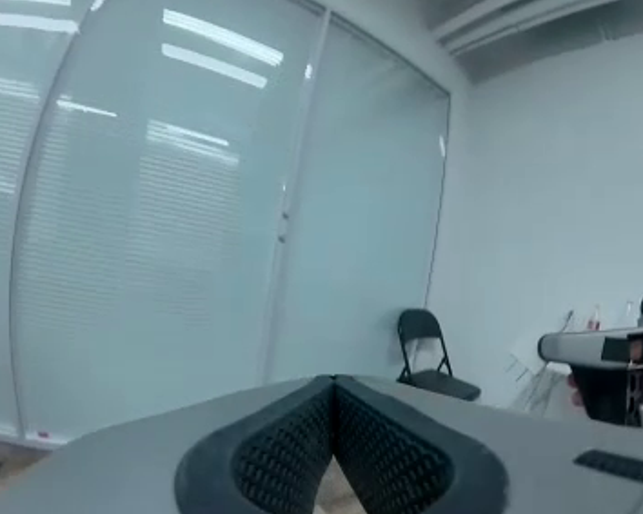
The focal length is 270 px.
Give the depth of the spot at pixel x=206, y=197 relative to the camera. Measure in meters. Answer in JSON. -> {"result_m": 1.11}
How far is it from the spot at pixel x=484, y=144 over to the spot at pixel x=471, y=95 (meters)? Answer in JSON. -> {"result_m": 0.51}
What's the distance to the spot at pixel x=193, y=362 from the camera position (meters)? Answer in JSON. -> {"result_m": 1.13}
What depth would a depth sensor at the camera report for the spot at pixel x=489, y=311 (meters)? Answer in JSON. -> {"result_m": 1.61}
Need depth of the spot at pixel x=160, y=336 from the camera. Measure in meters. Answer in JSON. -> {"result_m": 1.06}
distance from the spot at pixel x=193, y=362 to the spot at pixel x=206, y=197 (meters)? Answer in JSON. -> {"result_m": 0.73}
What's the distance between the spot at pixel x=160, y=336 and the spot at pixel x=489, y=311 (meters)? Answer in JSON. -> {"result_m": 1.86}
